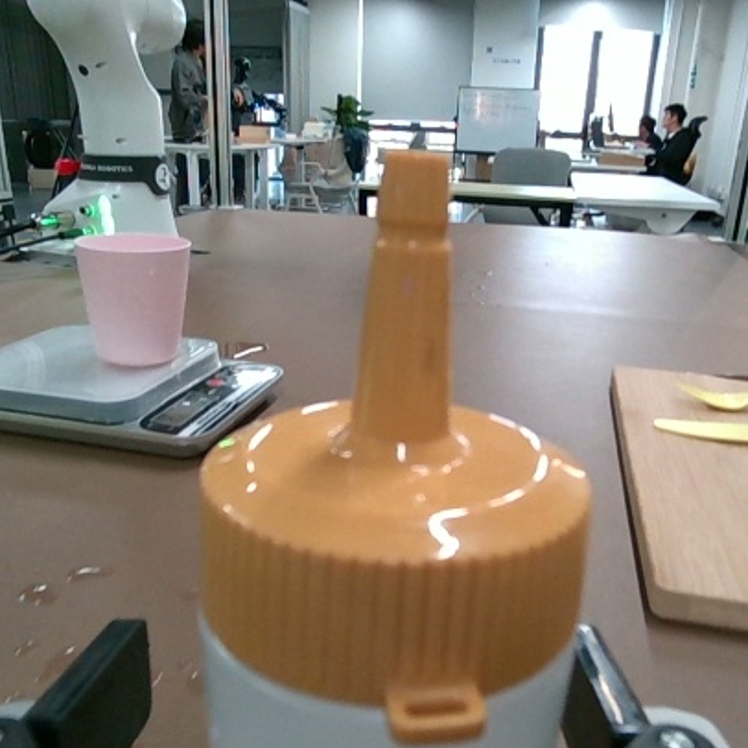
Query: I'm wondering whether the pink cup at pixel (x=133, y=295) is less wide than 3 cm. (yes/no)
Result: no
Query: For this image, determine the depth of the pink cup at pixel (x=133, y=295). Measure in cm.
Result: 47.1 cm
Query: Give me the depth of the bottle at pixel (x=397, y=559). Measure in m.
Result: 0.079 m
